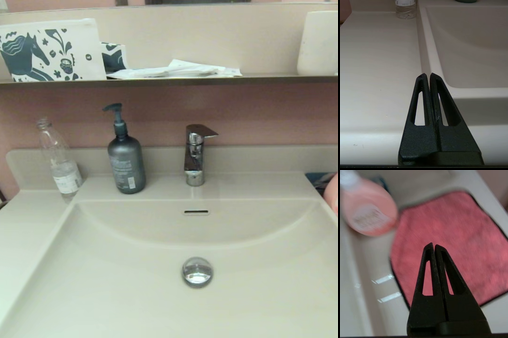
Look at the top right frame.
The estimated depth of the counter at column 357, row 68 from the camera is 11.8 in.
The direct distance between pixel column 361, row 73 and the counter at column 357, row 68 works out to 0.7 in.
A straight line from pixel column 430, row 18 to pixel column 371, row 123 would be 13.2 in long.
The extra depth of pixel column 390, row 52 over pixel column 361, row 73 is 2.4 in.
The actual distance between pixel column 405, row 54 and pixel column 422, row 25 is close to 2.8 in.
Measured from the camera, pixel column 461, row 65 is 15.7 in away.
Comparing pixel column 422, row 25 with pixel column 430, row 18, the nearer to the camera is pixel column 422, row 25.
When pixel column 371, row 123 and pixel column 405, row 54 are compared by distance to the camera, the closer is pixel column 371, row 123.
